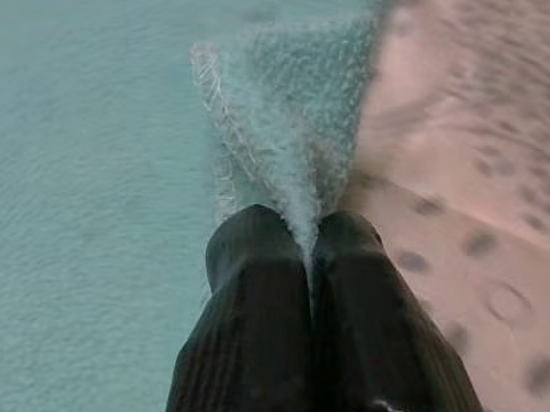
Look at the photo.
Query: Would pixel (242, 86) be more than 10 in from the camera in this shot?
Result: no
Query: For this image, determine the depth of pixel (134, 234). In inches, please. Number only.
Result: 5.1
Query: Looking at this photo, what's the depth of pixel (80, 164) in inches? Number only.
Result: 5.8
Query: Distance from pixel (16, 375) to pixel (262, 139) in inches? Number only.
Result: 2.9
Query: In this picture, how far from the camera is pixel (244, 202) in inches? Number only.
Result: 5.0
